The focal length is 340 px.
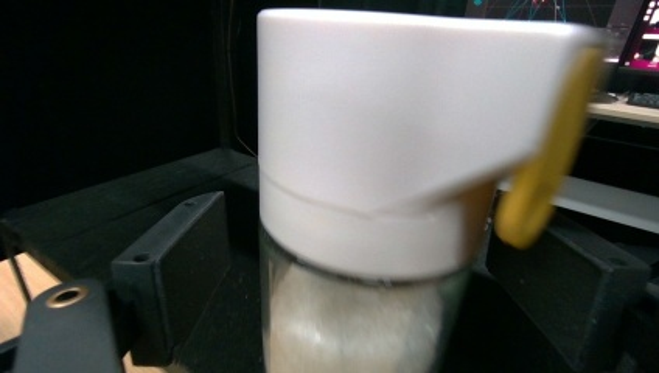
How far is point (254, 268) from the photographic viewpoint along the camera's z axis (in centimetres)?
43.8

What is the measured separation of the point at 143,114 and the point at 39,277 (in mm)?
386

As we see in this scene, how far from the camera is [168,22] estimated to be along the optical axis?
67.3cm

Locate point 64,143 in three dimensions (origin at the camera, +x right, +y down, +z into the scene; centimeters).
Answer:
(-46.5, -7.5, 59.0)

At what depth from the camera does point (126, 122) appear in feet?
2.167

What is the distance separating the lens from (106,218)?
1.695 feet

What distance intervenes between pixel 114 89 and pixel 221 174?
0.250 meters

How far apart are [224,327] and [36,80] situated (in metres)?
0.517

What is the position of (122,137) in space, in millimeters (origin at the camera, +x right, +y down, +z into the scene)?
(-407, -96, 661)

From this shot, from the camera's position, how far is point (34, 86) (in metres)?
0.540

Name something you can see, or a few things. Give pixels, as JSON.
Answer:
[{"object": "white lid", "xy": [389, 156]}]

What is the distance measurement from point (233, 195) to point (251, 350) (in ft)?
1.123

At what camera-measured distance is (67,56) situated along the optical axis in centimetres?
56.3

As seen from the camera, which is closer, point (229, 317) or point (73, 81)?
point (229, 317)

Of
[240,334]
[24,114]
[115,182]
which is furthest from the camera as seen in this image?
[115,182]

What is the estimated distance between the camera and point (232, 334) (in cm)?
34.0

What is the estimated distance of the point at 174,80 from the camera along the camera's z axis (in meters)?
0.715

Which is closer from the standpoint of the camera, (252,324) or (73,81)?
(252,324)
